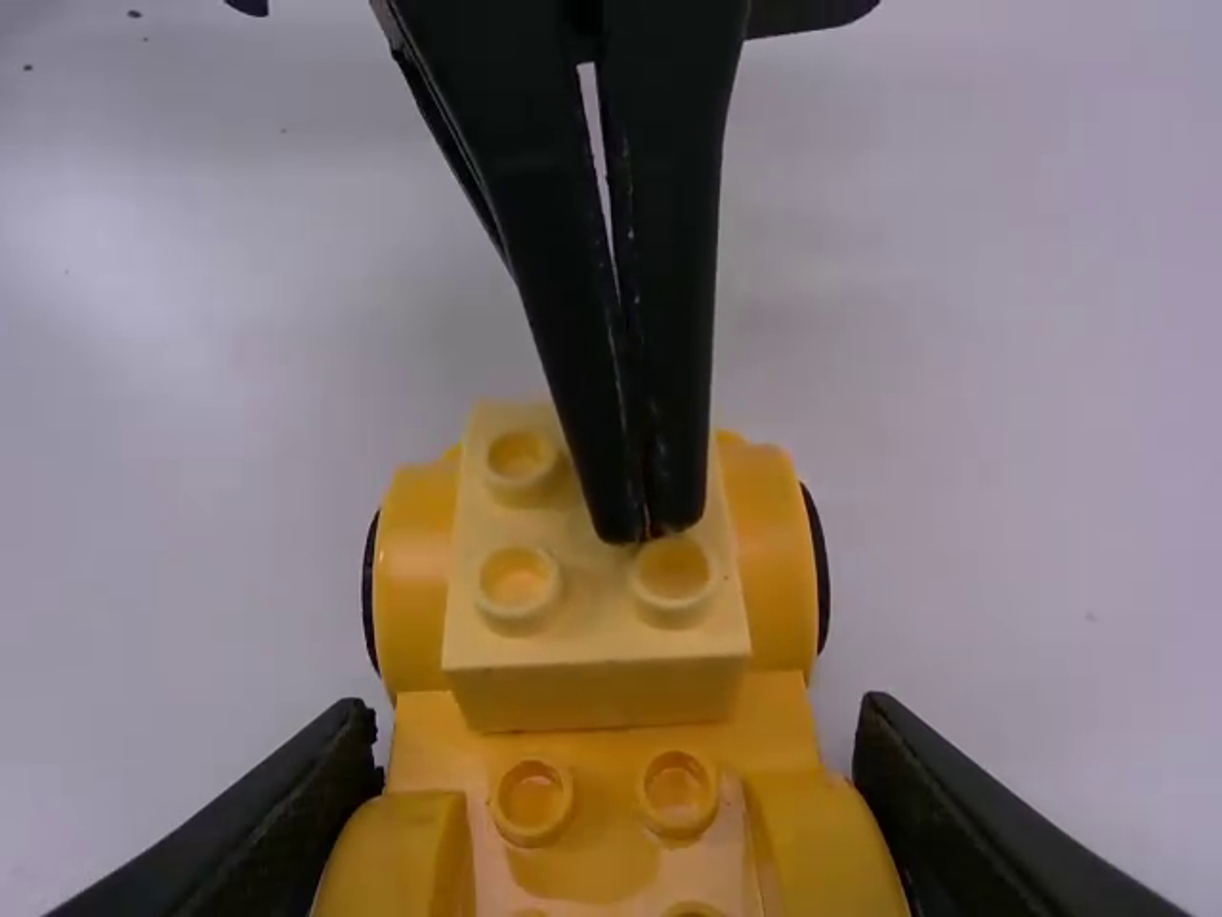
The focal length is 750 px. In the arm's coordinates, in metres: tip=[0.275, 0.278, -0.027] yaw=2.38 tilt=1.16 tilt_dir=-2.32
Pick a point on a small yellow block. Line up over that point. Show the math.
Small yellow block: pixel (575, 631)
Where the gripper would land: (618, 742)
Offset right in the image ≈ -0.003 m
Offset up in the image ≈ 0.002 m
Image right, in the arm's axes = (cos(yaw), sin(yaw)) = (cos(2.38), sin(2.38)) = (-0.724, 0.690)
Image up, in the arm's axes = (-sin(yaw), cos(yaw)) = (-0.690, -0.724)
Move = offset right × image right + offset up × image up = -0.003 × (-0.724, 0.690) + 0.002 × (-0.690, -0.724) = (0.001, -0.004) m
Target = tip + move = (0.275, 0.278) + (0.001, -0.004) = (0.276, 0.274) m
Length of the move = √(0.001² + (-0.004)²) = 0.004 m
Already lined up (within 0.02 m)? 0.004 < 0.02, so yes
